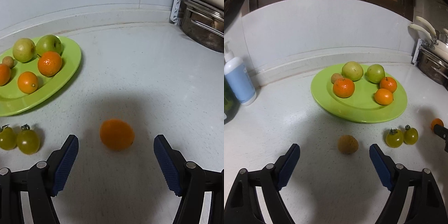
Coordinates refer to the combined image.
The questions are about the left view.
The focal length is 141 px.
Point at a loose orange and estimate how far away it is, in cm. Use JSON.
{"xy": [116, 134], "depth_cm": 13.2}
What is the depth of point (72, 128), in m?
0.161
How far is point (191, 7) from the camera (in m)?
0.299
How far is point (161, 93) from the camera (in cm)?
20.4
